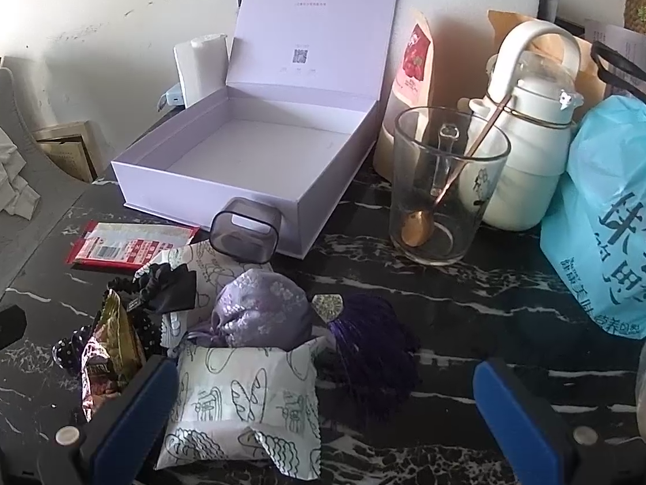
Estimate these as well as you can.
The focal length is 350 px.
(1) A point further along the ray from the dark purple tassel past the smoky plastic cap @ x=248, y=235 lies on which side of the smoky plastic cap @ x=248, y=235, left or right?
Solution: Left
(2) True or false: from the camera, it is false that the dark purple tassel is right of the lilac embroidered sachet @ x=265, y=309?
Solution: False
